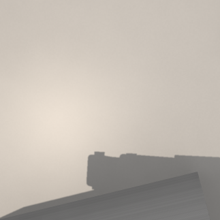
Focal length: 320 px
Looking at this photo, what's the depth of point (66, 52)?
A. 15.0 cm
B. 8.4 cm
A
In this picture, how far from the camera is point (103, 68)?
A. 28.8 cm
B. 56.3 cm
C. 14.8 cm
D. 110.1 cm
C
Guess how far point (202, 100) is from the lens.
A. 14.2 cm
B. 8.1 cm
A
